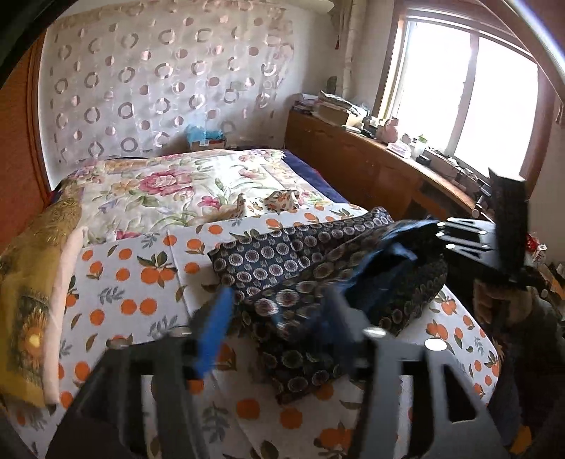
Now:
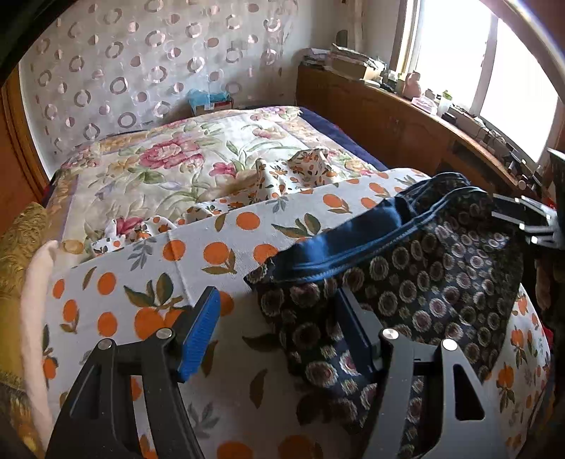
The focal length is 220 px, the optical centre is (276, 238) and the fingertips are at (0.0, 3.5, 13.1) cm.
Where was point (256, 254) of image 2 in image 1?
[217, 246]
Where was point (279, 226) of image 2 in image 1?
[233, 234]
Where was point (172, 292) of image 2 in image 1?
[166, 260]
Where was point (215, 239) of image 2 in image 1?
[194, 237]
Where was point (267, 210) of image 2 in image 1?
[228, 225]
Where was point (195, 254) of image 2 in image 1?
[182, 243]
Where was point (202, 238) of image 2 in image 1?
[187, 236]
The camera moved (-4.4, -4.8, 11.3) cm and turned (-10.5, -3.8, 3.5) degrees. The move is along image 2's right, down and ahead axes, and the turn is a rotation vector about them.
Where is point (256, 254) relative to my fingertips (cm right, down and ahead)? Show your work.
Match in image 1: (217, 246)
Lens distortion: small
With the camera's turn undone = (217, 246) rotated by (10.5, 3.8, -3.5) degrees = (231, 209)
Disparity in y = 209 − 254 = -45 px
Pixels from centre = 209 − 238 = -29 px
Depth = (focal length × move down − pixels from centre × move ahead) / disparity = (220 × (-4.8) − (-29) × 11.3) / (-45) = (-1056 − (-327.7)) / (-45) = -728.3 / (-45) = 16.2 cm
Right of the camera = (x − centre x) × depth / focal length = (256 − 276) × 16.2 / 220 = -1.5 cm
Down from the camera = (y − centre y) × depth / focal length = (254 − 238) × 16.2 / 220 = 1.2 cm
From the fingertips = (right, down, depth) − fingertips = (-1.5, 1.2, 16.2) − (0.0, 3.5, 13.1) = (-1.5, -2.3, 3.1) cm
Between the fingers? no
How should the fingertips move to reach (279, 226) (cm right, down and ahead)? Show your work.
Match in image 1: (233, 234)
Lens distortion: small
With the camera's turn undone = (233, 234) rotated by (10.5, 3.8, -3.5) degrees = (246, 196)
Disparity in x = 246 − 279 = -33 px
Pixels from centre = 246 − 276 = -30 px
Depth = (focal length × move right − pixels from centre × move ahead) / disparity = (220 × (-4.4) − (-30) × 11.3) / (-33) = (-968 − (-339)) / (-33) = -629 / (-33) = 19.1 cm
Right of the camera = (x − centre x) × depth / focal length = (279 − 276) × 19.1 / 220 = 0.3 cm
Down from the camera = (y − centre y) × depth / focal length = (226 − 238) × 19.1 / 220 = -1.0 cm
From the fingertips = (right, down, depth) − fingertips = (0.3, -1.0, 19.1) − (0.0, 3.5, 13.1) = (0.3, -4.5, 6.0) cm
Between the fingers? no
